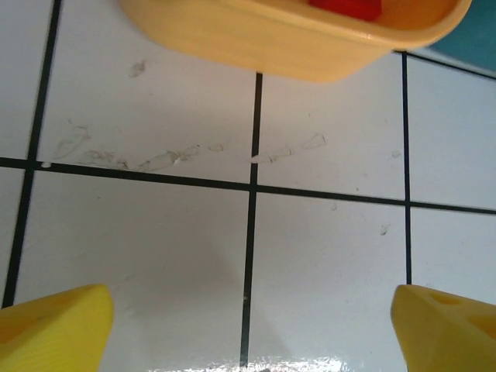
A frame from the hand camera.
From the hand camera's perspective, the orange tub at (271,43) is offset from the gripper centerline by 70mm up.
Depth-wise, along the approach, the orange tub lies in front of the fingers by 69mm.
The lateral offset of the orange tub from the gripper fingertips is 8mm to the right.
